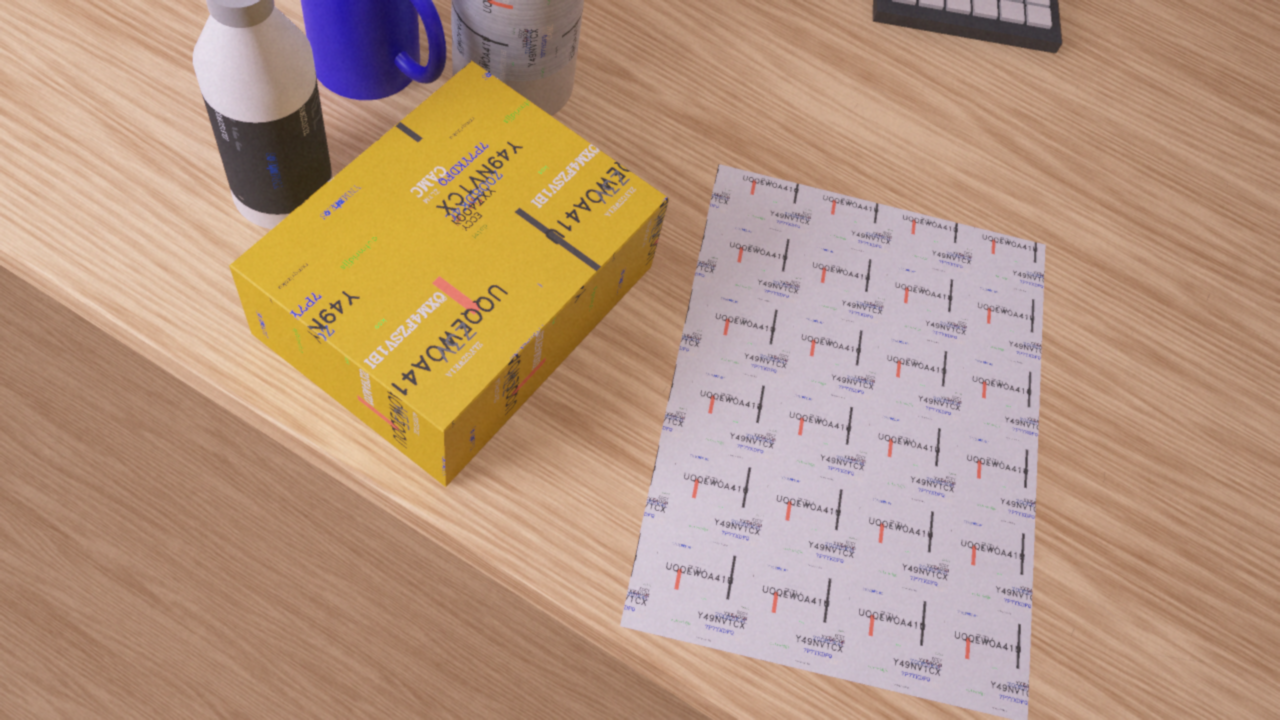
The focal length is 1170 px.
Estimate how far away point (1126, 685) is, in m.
0.603
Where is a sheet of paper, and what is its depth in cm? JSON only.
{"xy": [851, 447], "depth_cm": 64.5}
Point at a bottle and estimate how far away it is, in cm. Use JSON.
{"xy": [262, 107], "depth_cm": 57.0}
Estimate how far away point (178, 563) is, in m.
1.430
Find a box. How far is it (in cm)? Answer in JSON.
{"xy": [451, 268], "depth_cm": 58.3}
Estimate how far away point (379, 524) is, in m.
1.486
